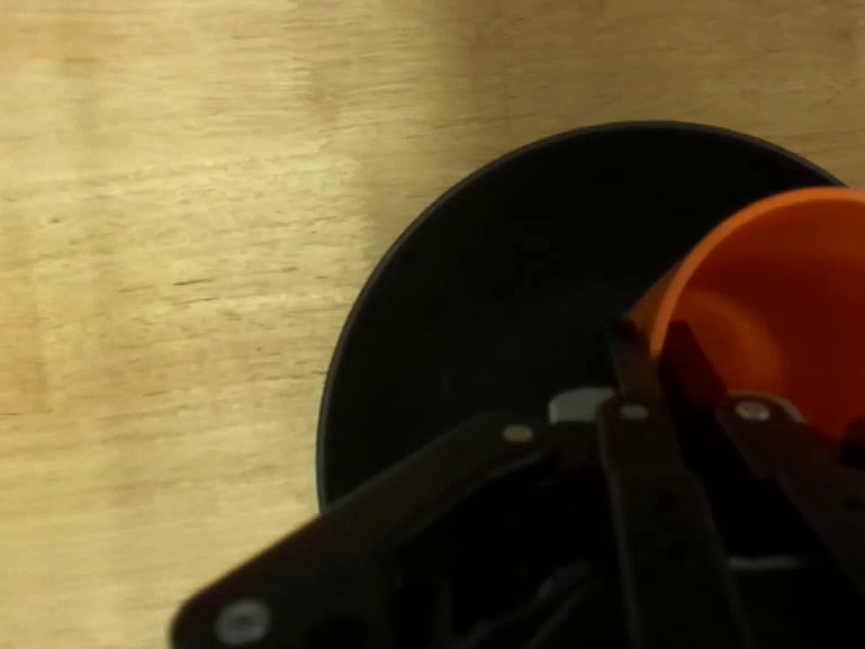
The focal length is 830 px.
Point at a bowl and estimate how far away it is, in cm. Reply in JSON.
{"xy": [497, 278], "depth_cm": 24.7}
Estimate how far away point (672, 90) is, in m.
0.280
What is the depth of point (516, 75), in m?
0.279
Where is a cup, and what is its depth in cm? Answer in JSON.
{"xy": [862, 300], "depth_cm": 19.5}
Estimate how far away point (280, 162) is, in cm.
27.7
